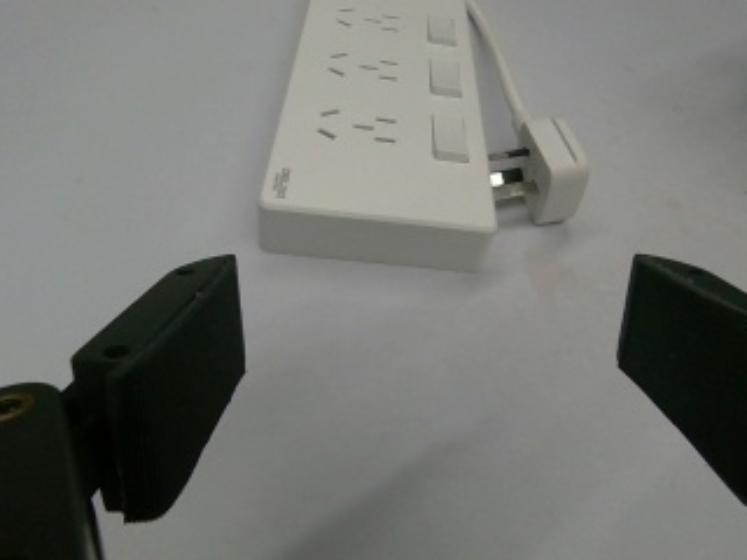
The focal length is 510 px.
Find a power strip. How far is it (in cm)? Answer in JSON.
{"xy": [377, 192], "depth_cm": 18.5}
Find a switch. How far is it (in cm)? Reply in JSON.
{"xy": [449, 124], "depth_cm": 21.0}
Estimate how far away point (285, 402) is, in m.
0.159
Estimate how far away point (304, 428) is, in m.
0.154
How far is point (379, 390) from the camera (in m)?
0.165
